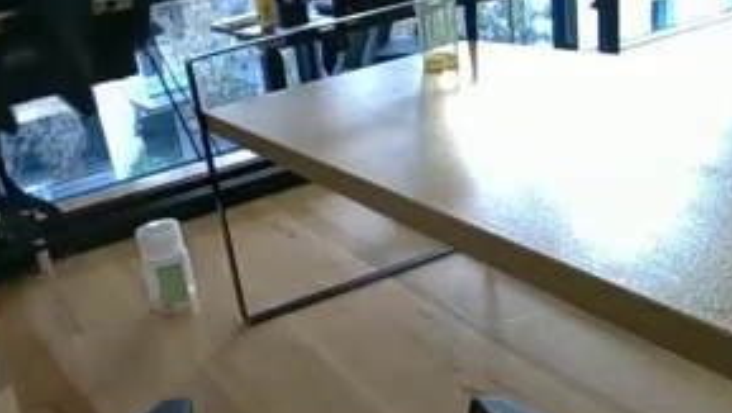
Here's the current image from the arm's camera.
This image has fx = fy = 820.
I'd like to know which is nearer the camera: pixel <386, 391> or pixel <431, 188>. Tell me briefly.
Closer: pixel <431, 188>
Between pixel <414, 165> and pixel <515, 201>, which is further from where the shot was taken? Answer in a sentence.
The more distant is pixel <414, 165>.
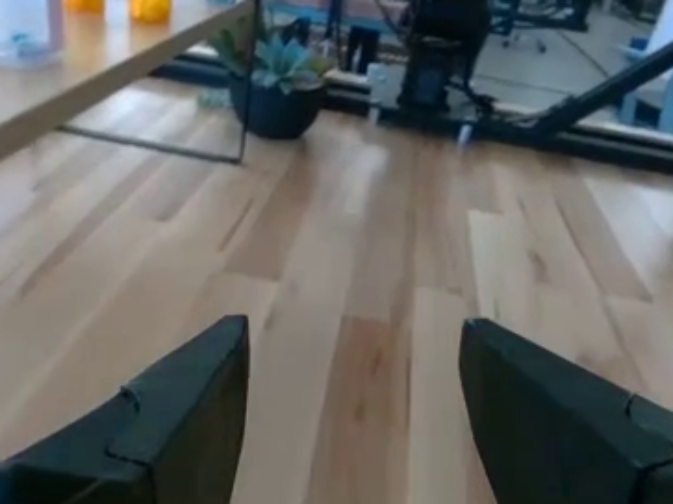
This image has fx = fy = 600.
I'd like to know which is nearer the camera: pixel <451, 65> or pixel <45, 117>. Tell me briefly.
Closer: pixel <45, 117>
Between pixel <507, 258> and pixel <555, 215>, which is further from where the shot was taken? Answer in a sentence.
The more distant is pixel <555, 215>.
